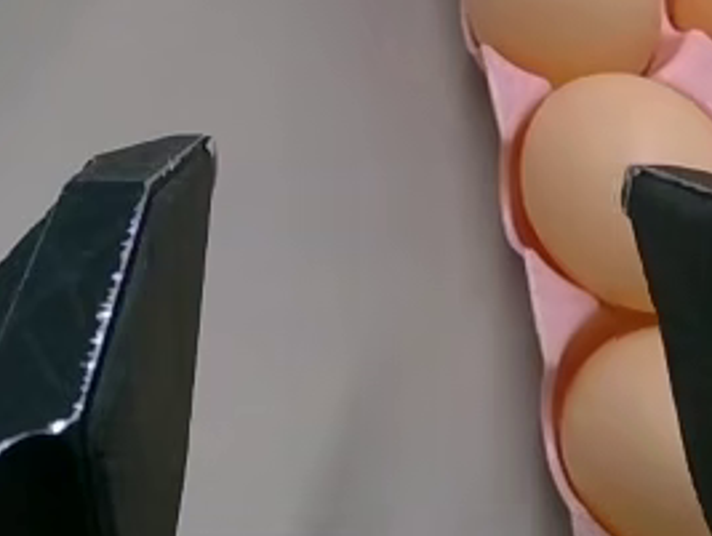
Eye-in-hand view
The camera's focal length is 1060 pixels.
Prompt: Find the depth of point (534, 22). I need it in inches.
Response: 8.4

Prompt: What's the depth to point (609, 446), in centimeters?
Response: 17.6

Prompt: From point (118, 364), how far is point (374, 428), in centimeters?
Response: 14.3

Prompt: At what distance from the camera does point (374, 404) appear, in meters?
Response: 0.207

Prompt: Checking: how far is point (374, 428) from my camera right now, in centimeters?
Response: 20.5

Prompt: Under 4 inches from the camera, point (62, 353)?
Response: Yes

